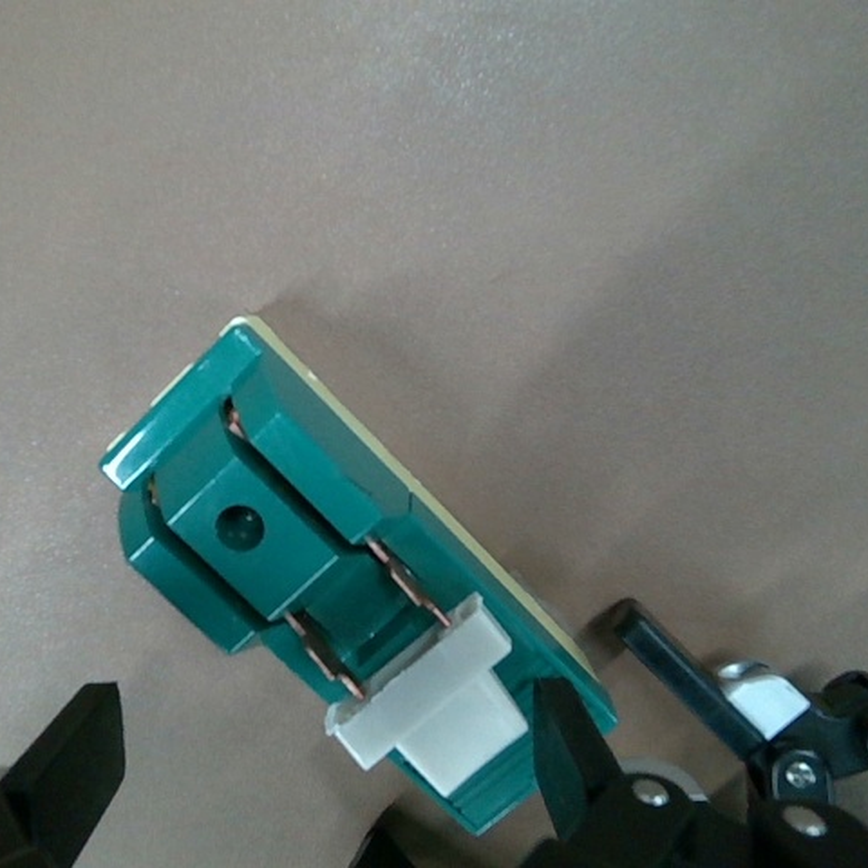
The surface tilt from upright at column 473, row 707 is 80°.
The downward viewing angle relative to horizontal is 79°.
